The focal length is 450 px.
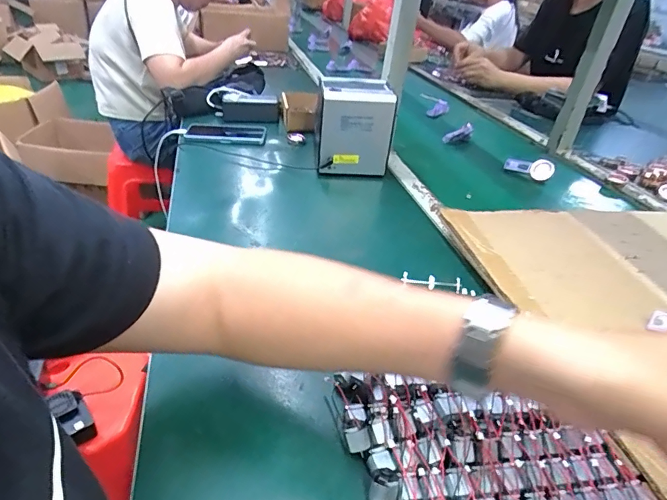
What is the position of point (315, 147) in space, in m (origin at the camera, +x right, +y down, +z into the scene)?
(-0.039, -0.212, 0.917)

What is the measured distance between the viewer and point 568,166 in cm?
105.0

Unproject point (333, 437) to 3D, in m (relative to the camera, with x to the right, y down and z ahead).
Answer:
(-0.001, 0.158, 0.378)

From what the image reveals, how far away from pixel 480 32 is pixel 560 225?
81.31 inches

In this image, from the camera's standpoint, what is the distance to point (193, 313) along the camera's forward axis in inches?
13.10

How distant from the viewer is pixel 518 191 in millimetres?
992

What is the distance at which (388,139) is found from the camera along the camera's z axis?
800mm

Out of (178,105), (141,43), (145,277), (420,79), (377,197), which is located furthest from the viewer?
(420,79)

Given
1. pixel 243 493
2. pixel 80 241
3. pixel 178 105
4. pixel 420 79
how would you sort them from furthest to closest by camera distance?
pixel 420 79, pixel 178 105, pixel 243 493, pixel 80 241

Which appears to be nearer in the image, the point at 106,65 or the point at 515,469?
the point at 515,469

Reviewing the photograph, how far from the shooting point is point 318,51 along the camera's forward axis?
2011 mm

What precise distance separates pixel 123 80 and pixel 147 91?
8.5cm

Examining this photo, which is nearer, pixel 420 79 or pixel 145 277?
pixel 145 277

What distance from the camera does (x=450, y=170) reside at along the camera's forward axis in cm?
103.0

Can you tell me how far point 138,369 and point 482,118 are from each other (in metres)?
1.175

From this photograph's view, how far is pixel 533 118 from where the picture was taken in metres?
1.456

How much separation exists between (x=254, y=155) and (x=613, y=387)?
0.768 m

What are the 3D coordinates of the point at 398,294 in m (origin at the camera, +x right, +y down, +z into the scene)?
(0.042, 0.030, 0.300)

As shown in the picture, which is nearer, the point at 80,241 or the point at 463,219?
the point at 80,241

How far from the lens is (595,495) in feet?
1.128

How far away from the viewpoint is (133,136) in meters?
1.333

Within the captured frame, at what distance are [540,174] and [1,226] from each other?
964 mm

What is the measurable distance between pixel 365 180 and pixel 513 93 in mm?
1037
